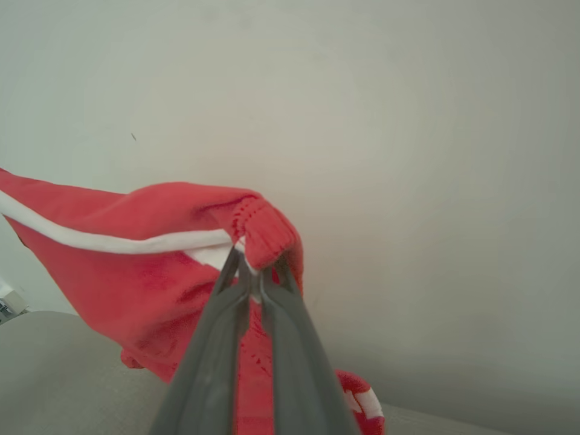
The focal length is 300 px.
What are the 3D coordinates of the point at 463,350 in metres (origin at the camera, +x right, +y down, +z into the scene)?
(0.183, 0.141, 0.313)

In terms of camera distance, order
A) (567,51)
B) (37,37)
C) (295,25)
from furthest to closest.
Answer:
(37,37), (295,25), (567,51)

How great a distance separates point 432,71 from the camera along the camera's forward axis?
22.2cm

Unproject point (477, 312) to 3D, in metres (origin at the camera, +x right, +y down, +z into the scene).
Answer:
(0.180, 0.092, 0.288)

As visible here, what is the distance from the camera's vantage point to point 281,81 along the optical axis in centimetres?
26.6

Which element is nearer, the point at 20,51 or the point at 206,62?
the point at 206,62

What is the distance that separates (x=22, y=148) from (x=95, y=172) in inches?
7.80

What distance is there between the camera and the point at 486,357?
306 mm

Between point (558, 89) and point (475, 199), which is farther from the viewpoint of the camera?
point (475, 199)

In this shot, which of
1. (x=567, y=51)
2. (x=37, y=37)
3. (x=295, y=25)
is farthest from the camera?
(x=37, y=37)

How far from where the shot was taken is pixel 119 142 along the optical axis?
38.1cm

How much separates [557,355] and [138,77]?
0.505 m

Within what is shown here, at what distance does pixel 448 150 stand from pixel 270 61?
6.38 inches

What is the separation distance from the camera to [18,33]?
368mm

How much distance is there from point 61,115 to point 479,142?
0.505 meters

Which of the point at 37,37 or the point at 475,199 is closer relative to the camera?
the point at 475,199

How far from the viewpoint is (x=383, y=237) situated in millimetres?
293

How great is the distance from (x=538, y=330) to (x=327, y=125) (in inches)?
10.47

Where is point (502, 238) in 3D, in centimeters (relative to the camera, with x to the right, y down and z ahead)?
(17.4, 1.7, 25.2)

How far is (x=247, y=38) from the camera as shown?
0.855 feet

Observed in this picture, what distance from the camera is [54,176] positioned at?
483 mm

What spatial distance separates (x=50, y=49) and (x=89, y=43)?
3.15 inches

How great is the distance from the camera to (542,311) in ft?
0.866
